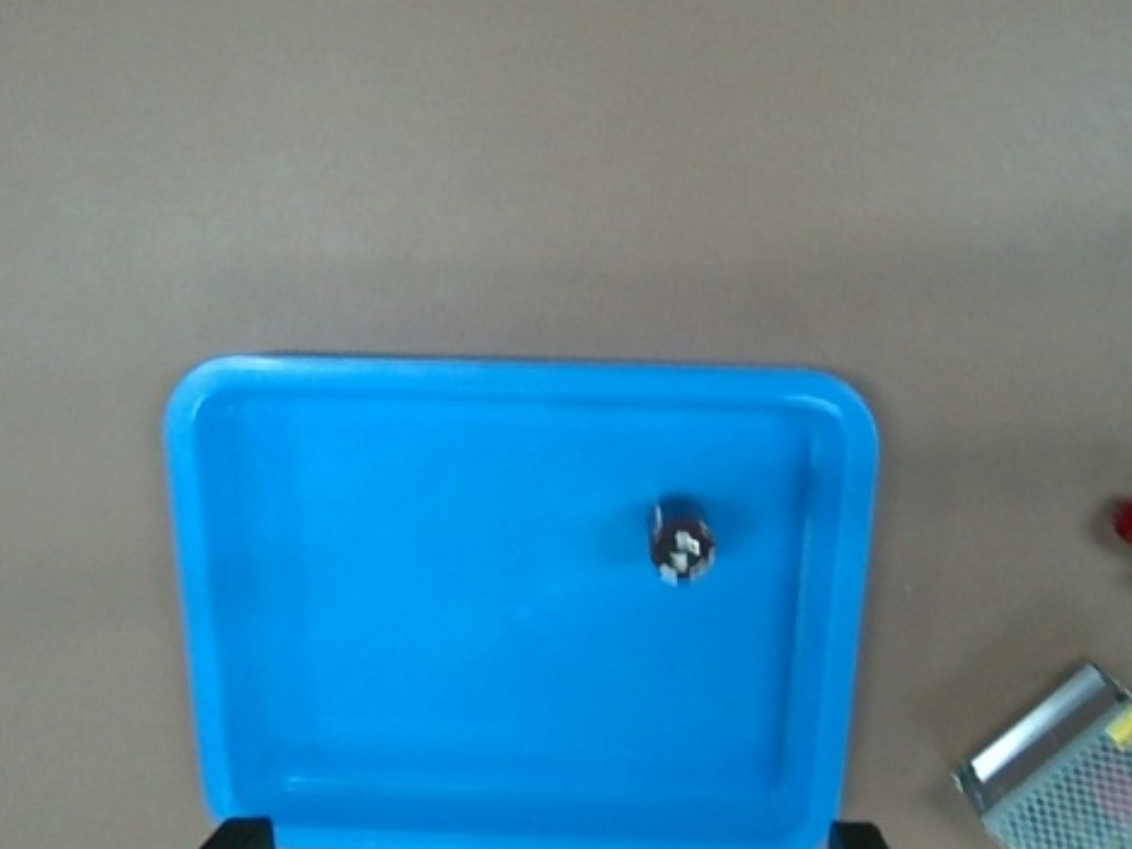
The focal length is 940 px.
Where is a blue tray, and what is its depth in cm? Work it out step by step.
Pixel: (448, 663)
Endpoints: (184, 601), (856, 621)
Apparent size = sqrt((856 - 184)**2 + (621 - 601)**2) = 672 px
True size ~ 32.8 cm
Depth = focal length * true size / apparent size = 940 * 32.8 / 672 = 45.9 cm
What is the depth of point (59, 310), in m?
0.442
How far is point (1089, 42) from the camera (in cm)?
41.1
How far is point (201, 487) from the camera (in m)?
0.443
